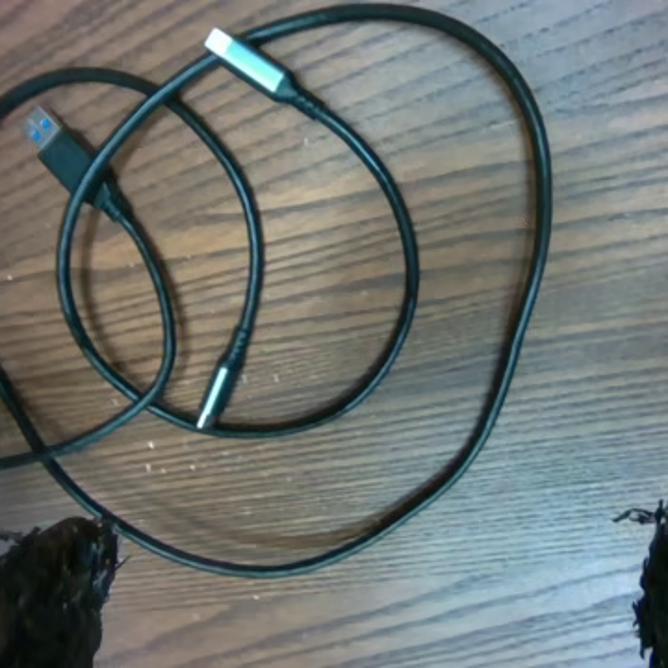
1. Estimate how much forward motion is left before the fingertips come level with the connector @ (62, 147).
Approx. 6.0 in.
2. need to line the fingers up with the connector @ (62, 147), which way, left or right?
Left.
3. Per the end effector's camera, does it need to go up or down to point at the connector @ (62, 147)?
Up.
